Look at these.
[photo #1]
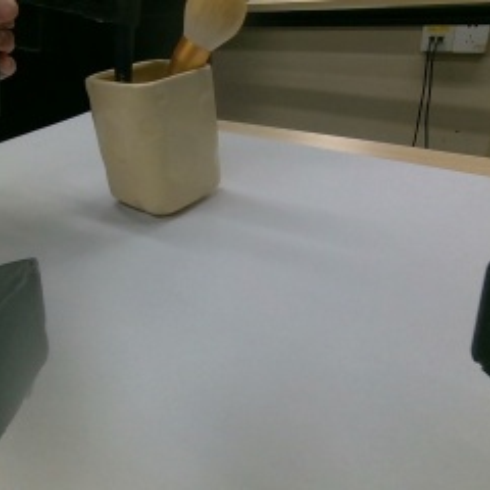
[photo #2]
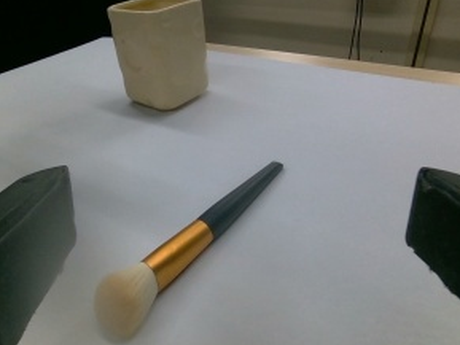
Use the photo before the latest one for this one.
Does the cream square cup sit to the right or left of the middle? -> left
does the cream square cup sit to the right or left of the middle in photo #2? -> left
